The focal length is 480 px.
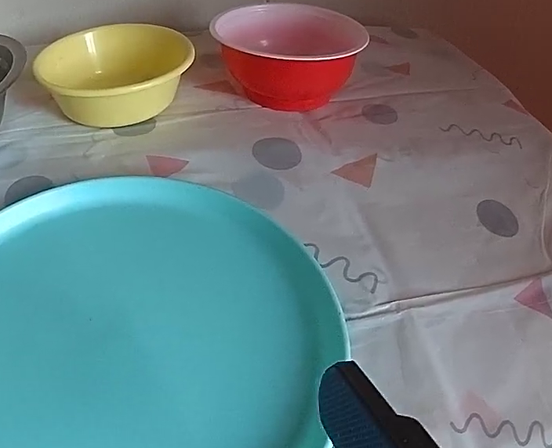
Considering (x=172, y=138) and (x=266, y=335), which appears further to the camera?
(x=172, y=138)

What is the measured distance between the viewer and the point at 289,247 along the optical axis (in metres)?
0.240

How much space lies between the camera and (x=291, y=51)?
0.383 metres

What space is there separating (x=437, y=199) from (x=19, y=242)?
24.8cm

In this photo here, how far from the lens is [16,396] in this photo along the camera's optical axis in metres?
0.171

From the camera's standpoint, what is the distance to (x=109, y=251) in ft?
0.766

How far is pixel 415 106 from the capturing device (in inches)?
14.42

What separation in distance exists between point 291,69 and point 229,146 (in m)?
0.066

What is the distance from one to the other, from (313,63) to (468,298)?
170 millimetres

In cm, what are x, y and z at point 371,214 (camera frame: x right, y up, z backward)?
(5.6, 0.5, -27.7)

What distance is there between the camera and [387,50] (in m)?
0.445

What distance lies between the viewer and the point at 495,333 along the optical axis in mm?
226

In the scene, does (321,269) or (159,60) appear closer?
(321,269)

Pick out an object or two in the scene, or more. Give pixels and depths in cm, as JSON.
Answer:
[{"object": "patterned tablecloth", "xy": [494, 272], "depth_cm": 25.6}, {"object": "turquoise plate", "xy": [120, 365], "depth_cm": 19.1}]

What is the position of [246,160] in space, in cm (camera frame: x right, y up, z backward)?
(-1.8, 3.9, -29.8)

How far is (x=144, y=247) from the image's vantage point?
0.782 feet

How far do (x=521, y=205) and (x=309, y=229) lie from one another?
0.158 metres

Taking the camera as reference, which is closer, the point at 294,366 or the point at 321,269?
the point at 294,366
